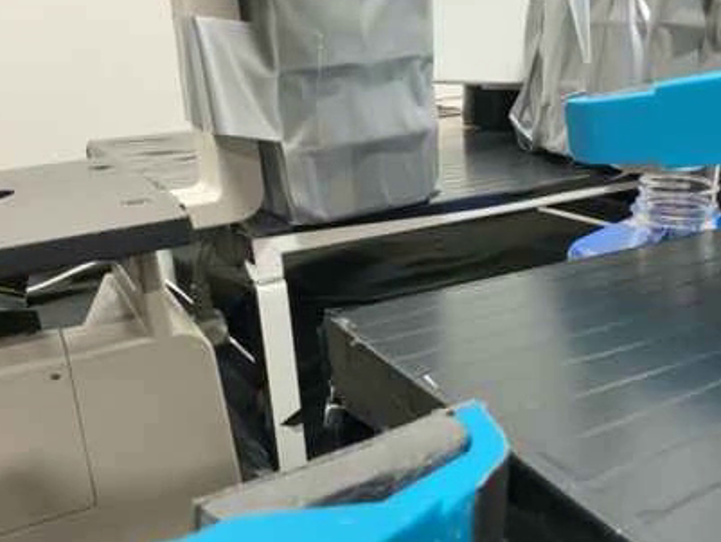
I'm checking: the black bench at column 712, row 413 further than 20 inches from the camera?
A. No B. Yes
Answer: A. No
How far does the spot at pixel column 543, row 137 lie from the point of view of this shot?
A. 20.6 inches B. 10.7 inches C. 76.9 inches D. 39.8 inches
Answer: A. 20.6 inches
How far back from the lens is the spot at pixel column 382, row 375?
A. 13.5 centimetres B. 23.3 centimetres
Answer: B. 23.3 centimetres
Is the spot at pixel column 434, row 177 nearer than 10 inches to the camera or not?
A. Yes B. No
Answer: B. No
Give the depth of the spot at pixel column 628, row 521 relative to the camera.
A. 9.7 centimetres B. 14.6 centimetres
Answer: B. 14.6 centimetres
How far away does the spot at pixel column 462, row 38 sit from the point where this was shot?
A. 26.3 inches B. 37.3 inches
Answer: A. 26.3 inches
